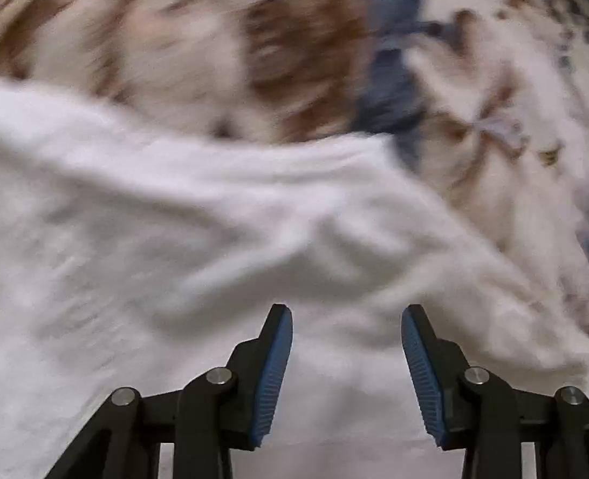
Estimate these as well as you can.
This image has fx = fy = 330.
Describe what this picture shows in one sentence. A black two-fingered gripper with blue-grey pads is held over a rumpled white cloth, with a floral-patterned fabric in brown, cream and blue behind it.
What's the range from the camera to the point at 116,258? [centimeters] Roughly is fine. approximately 12 cm
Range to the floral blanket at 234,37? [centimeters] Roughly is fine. approximately 13 cm
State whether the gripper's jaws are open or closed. The gripper's jaws are open.
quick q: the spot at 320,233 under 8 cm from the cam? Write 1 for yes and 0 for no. 0
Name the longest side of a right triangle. The longest side of a right triangle is called the hypotenuse.
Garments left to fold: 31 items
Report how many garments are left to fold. 31 items
